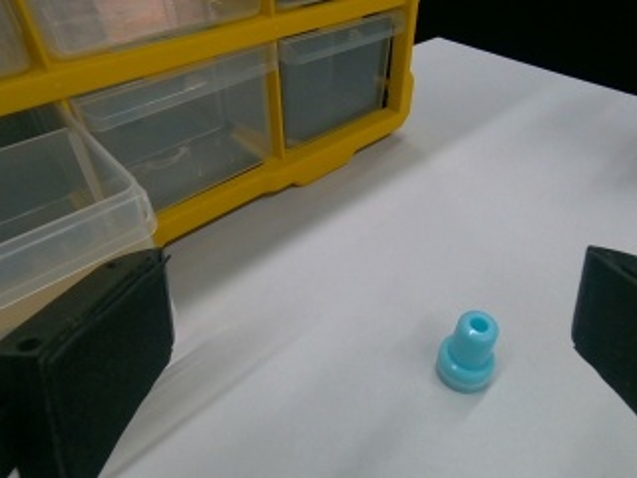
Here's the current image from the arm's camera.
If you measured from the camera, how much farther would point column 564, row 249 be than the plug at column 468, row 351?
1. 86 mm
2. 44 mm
1.
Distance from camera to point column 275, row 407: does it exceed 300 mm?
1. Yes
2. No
2.
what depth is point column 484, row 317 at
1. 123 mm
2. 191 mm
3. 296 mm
2.
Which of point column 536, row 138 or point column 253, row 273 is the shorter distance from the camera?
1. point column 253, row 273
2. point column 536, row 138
1.
